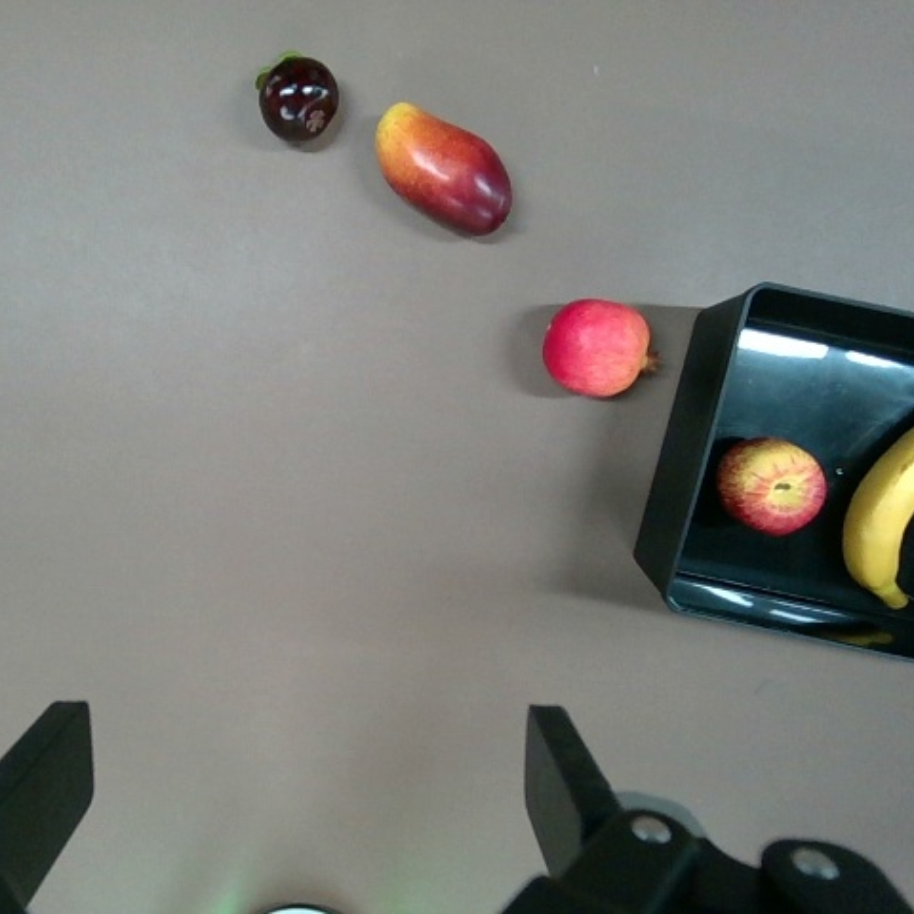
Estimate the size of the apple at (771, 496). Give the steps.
Physical size ≈ 7.5 cm
Edges: (771, 437), (771, 534)
Size in pixels = 534 - 437 = 97 px
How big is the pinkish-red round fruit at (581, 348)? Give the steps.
Physical size ≈ 7.6 cm
Edges: (543, 348), (648, 348)
Size in pixels = 648 - 543 = 105 px
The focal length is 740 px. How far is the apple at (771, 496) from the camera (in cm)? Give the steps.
Depth = focal length · physical size / size in pixels = 740 · 7.5 / 97 = 57.2 cm
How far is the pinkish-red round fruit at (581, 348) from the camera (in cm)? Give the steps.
Depth = focal length · physical size / size in pixels = 740 · 7.6 / 105 = 53.6 cm
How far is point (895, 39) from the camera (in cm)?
56.8
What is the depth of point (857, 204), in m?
0.587
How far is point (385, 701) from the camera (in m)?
0.664
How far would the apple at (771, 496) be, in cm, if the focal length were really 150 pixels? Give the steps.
Depth = focal length · physical size / size in pixels = 150 · 7.5 / 97 = 11.6 cm
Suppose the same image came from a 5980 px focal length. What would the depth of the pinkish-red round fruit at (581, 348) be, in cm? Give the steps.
Depth = focal length · physical size / size in pixels = 5980 · 7.6 / 105 = 432.8 cm
